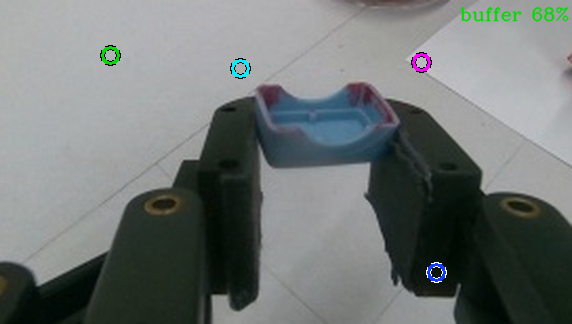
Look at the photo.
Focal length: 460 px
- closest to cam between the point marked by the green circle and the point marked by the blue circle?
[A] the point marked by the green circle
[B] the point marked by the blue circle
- [B]
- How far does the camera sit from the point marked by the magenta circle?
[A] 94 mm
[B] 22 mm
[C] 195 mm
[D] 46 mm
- [C]
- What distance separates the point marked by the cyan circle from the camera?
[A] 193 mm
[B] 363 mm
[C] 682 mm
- [A]
